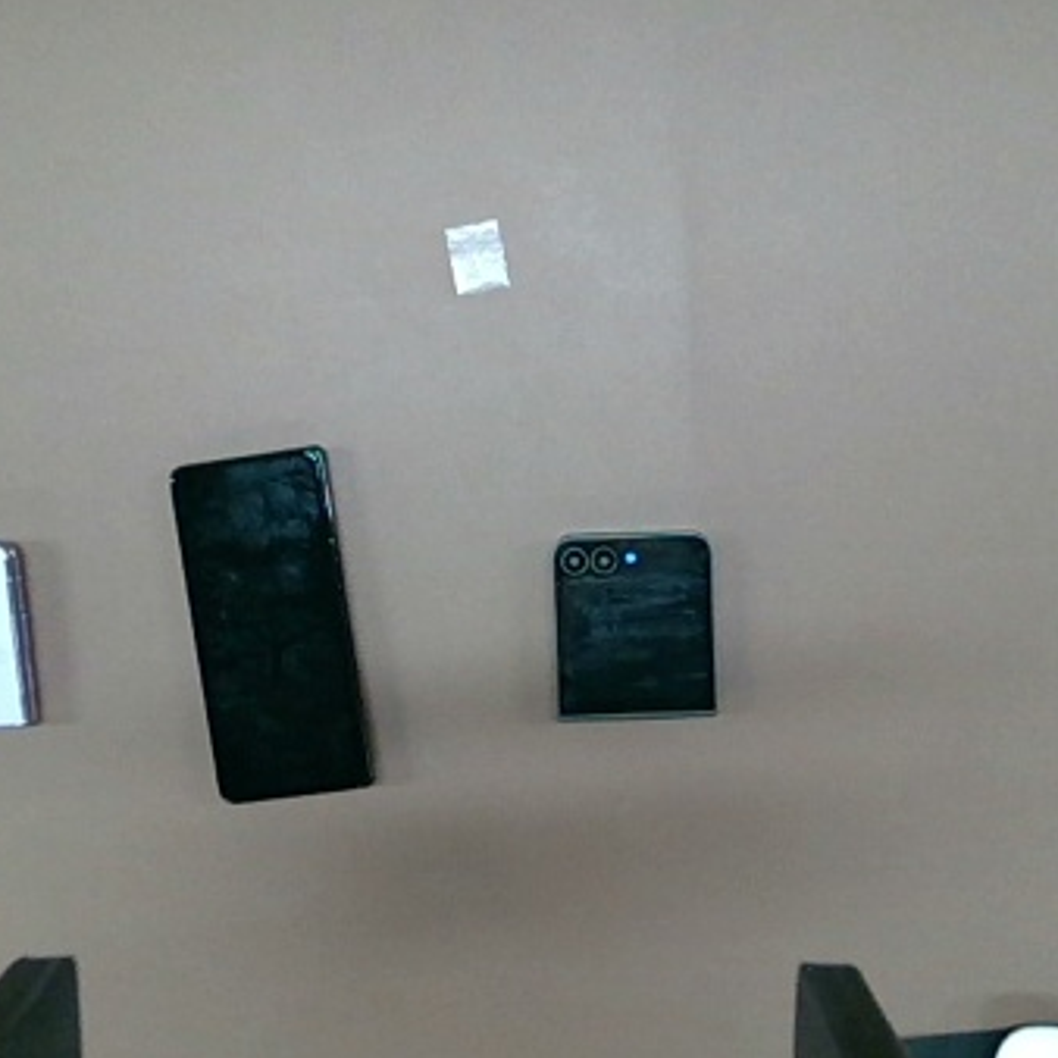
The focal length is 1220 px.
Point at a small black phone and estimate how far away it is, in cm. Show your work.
Position in the image: (251, 518)
Edge pixels: (246, 458), (298, 792)
Apparent size = sqrt((298 - 246)^2 + (792 - 458)^2) = 338 px
True size: about 15.5 cm
Distance = focal length * true size / apparent size = 1220 * 15.5 / 338 = 55.9 cm
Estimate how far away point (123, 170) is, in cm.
53.8
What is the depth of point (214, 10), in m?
0.530
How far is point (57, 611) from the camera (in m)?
0.559
